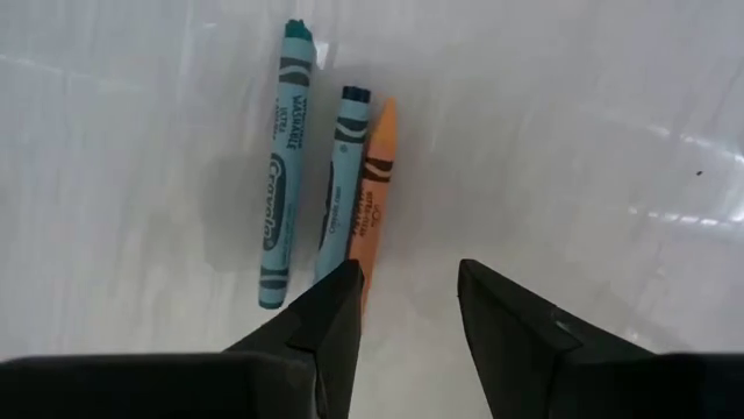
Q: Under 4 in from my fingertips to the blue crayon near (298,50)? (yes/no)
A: Yes
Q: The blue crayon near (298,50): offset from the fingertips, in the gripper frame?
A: Left 1.3 in; up 2.5 in; forward 0.9 in
